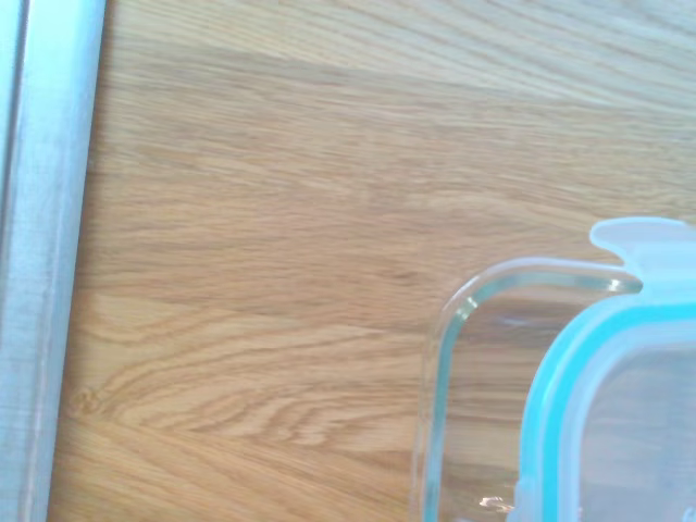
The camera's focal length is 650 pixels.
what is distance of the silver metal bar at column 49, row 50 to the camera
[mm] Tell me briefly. Around 245 mm.
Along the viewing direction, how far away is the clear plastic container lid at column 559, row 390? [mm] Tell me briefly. About 264 mm from the camera.
